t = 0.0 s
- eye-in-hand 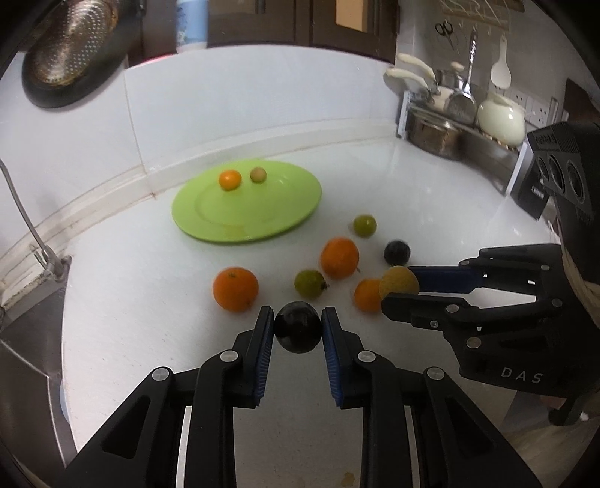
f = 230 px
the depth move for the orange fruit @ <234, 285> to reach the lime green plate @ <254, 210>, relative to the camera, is farther
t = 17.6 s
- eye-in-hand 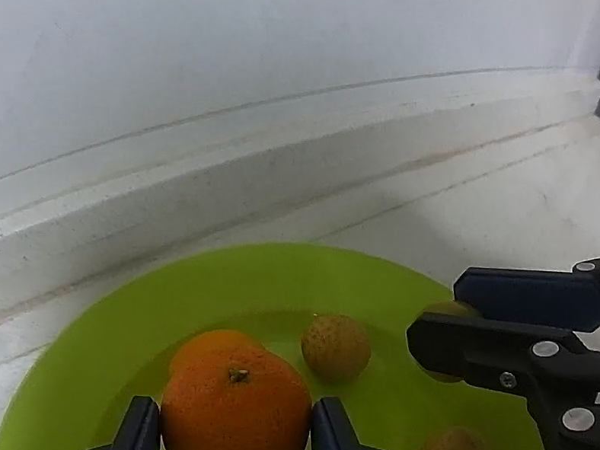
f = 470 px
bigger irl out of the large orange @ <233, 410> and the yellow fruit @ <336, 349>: the large orange
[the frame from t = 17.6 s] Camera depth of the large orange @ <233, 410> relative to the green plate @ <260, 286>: closer.
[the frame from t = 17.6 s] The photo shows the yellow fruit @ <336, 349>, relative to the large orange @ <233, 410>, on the right.
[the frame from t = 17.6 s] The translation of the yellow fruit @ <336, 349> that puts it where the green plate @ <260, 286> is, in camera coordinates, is 0.027 meters to the left, 0.024 meters up and 0.032 meters forward.
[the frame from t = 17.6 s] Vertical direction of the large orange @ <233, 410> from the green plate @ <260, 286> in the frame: down
